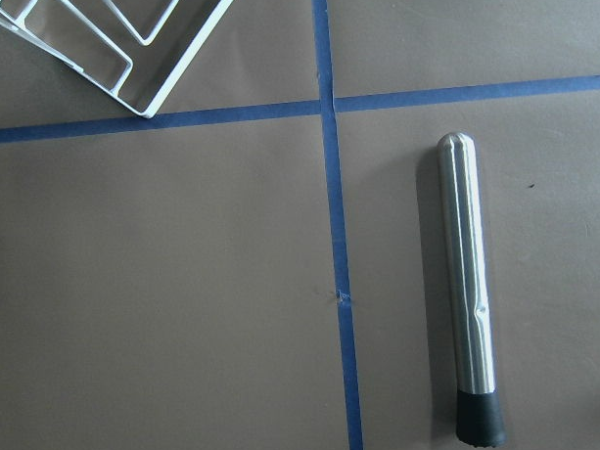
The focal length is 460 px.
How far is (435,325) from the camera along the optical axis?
12.69 inches

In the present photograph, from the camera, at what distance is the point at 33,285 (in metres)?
0.32

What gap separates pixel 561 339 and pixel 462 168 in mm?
144

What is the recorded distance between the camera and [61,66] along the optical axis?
30.9 centimetres

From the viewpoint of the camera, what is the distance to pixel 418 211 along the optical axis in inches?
12.50

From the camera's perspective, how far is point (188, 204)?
0.32 m

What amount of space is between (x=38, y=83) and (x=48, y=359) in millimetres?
193

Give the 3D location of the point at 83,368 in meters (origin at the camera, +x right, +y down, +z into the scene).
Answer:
(-0.154, 0.102, 0.322)

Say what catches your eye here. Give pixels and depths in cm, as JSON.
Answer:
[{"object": "steel muddler", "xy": [467, 290], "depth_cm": 30.2}]

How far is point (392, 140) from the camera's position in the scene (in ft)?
1.03

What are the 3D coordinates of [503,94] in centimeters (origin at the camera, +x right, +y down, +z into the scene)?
(14.0, -9.0, 31.3)

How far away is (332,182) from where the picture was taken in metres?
0.32

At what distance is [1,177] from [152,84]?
124 mm

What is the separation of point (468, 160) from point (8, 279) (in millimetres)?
326

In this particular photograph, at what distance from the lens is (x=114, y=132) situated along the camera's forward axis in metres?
0.31

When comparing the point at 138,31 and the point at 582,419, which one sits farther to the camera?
the point at 582,419
